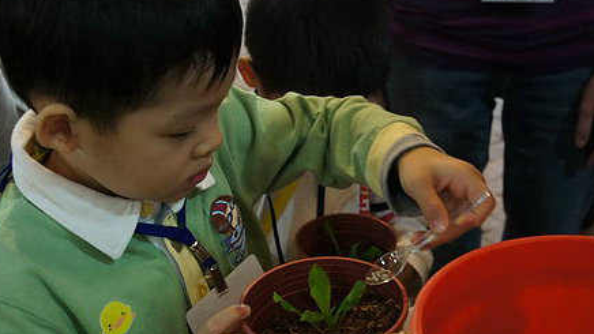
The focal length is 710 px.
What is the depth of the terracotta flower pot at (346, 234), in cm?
104.6
